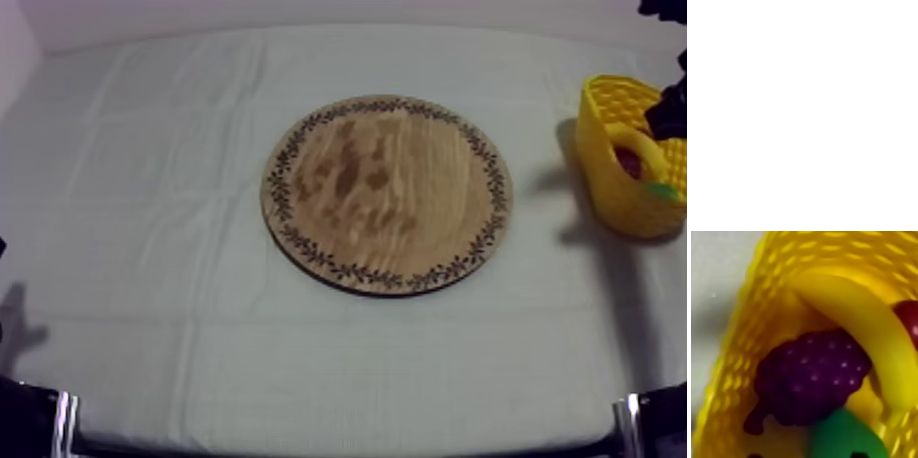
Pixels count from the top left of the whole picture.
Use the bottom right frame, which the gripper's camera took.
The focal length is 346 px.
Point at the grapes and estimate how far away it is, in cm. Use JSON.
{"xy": [810, 376], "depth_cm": 24.1}
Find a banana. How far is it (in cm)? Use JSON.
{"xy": [872, 332], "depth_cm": 24.5}
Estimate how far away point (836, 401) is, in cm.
25.2
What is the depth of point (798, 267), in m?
0.267
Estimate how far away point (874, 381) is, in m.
0.279
